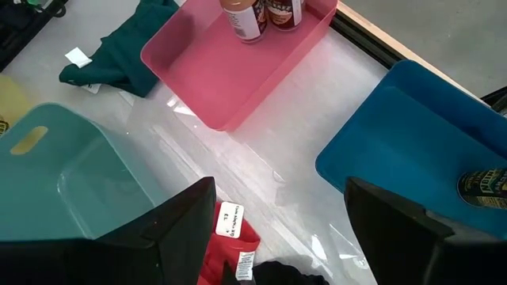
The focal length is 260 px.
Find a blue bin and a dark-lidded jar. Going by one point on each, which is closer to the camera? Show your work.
Blue bin: at (412, 150), depth ≈ 36.7 cm
Dark-lidded jar: at (483, 188), depth ≈ 29.8 cm
Compare the depths: 29.8 < 36.7
Closer: dark-lidded jar
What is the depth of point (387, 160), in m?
0.372
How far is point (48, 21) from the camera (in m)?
0.529
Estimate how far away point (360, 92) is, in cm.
39.3
